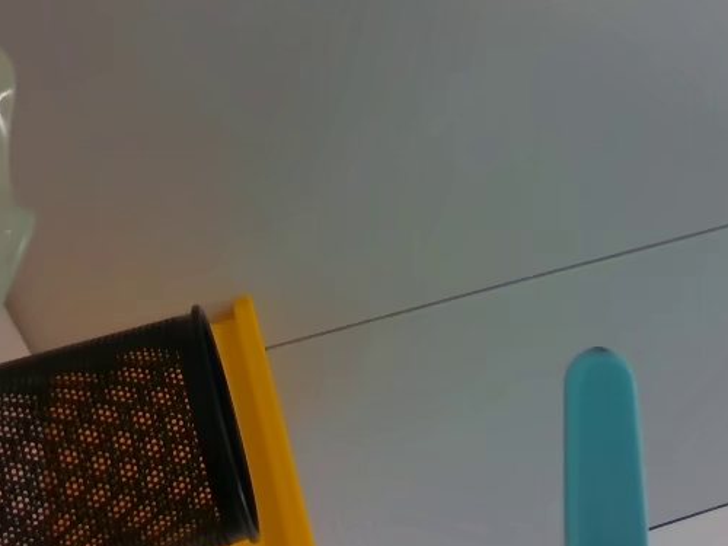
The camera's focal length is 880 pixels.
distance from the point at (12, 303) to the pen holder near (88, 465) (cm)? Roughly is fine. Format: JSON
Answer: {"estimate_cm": 22}
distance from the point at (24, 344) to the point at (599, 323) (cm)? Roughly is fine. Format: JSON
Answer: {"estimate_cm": 37}
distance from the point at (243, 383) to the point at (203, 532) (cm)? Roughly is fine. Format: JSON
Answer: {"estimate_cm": 19}
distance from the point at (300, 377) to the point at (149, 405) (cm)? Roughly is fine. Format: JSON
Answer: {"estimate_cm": 29}
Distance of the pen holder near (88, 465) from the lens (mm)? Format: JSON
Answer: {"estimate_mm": 269}
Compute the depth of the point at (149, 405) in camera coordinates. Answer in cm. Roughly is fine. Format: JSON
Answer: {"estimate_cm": 27}
